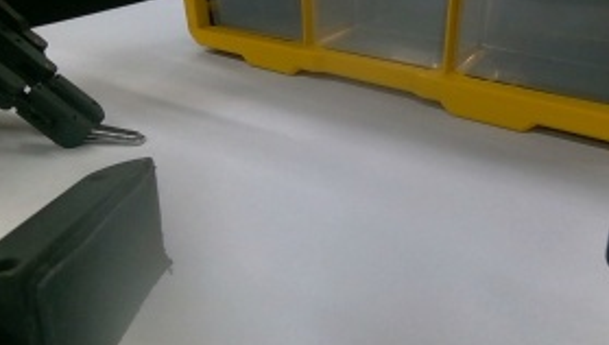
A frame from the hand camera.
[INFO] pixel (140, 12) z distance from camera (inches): 23.9
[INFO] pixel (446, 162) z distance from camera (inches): 10.5
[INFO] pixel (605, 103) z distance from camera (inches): 10.5
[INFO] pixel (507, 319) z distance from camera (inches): 6.9
